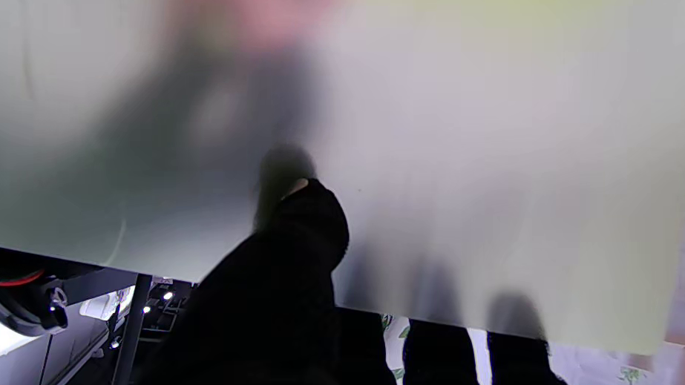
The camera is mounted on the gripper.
Which is closest to the camera between the spot at pixel (x=579, y=184) and the spot at pixel (x=49, y=81)?
Answer:
The spot at pixel (x=49, y=81)
Tell me the distance between the camera and the spot at pixel (x=179, y=185). Report lengths in inches.
Answer:
5.1 inches
From the spot at pixel (x=49, y=81), how far is the spot at pixel (x=448, y=90) (inches)?
Answer:
4.8 inches
